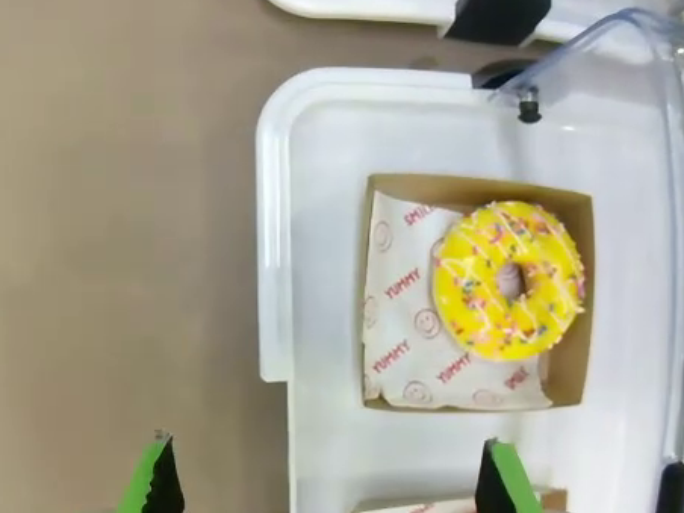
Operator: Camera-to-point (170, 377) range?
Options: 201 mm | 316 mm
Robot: 316 mm
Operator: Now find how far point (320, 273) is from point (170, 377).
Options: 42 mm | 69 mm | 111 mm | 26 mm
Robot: 111 mm
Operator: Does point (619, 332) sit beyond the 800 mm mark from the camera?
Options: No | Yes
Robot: No
